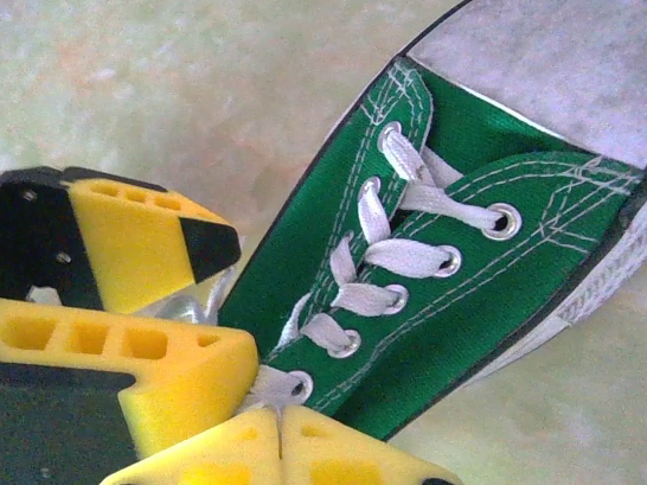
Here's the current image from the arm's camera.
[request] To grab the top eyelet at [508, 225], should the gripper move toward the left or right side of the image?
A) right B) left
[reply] A
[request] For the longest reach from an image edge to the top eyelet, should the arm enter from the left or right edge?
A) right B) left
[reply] B
